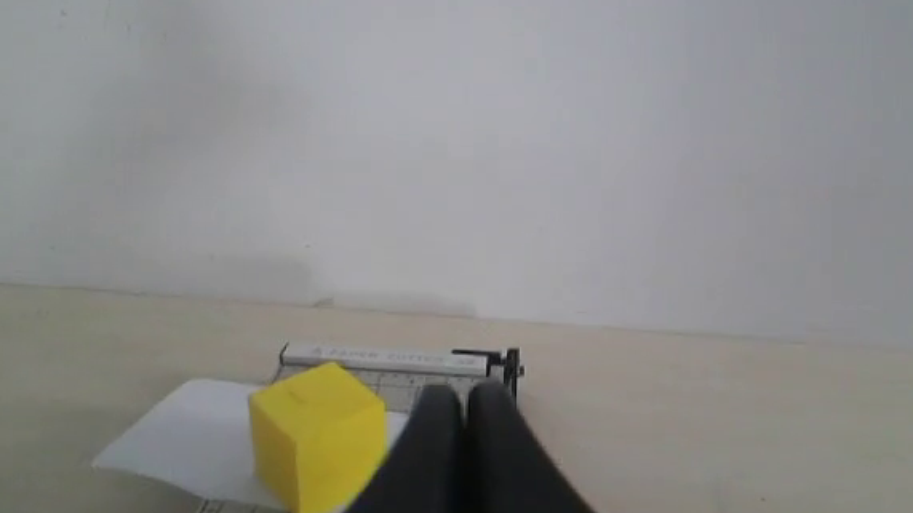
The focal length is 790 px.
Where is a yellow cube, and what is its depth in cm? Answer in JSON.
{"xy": [318, 422], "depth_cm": 47.0}
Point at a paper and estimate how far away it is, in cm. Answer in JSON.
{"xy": [191, 445], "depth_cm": 53.9}
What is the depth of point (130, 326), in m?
0.756
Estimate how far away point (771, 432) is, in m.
0.622
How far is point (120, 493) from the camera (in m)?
0.551
